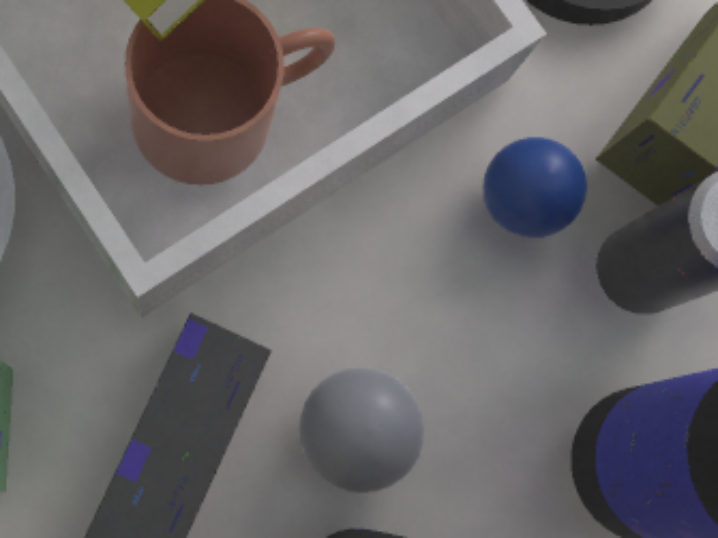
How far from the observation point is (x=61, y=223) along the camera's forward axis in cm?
67.1

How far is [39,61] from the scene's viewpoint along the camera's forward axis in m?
0.683

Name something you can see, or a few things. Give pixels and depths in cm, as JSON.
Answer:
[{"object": "ball", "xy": [534, 187], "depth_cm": 66.0}, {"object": "box", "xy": [148, 511], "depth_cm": 61.6}]

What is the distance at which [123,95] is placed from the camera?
68.7cm

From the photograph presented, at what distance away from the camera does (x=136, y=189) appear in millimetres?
678
